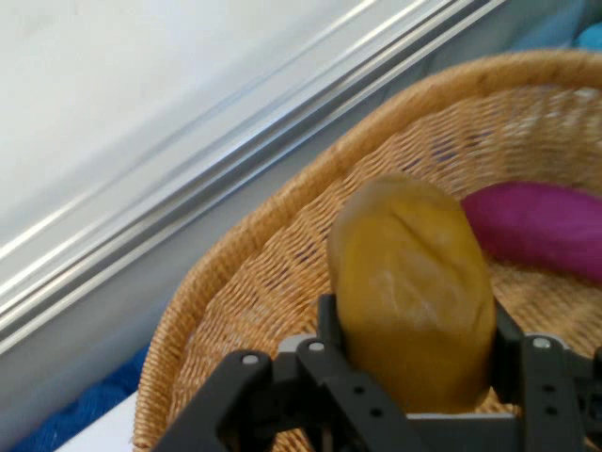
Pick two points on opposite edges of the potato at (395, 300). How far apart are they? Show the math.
Actual span ≈ 4.3 cm
Endpoints: (337, 314), (490, 278)
Span in pixels = sqrt((490 - 337)^2 + (314 - 278)^2) = 157 px
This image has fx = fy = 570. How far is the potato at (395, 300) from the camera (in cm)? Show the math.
Depth = focal length * actual span / span in pixels = 570 * 4.3 / 157 = 15.6 cm
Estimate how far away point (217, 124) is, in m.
0.47
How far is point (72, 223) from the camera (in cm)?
46.0
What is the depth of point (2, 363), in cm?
51.9
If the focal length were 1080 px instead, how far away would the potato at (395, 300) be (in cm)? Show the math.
Depth = focal length * actual span / span in pixels = 1080 * 4.3 / 157 = 29.6 cm
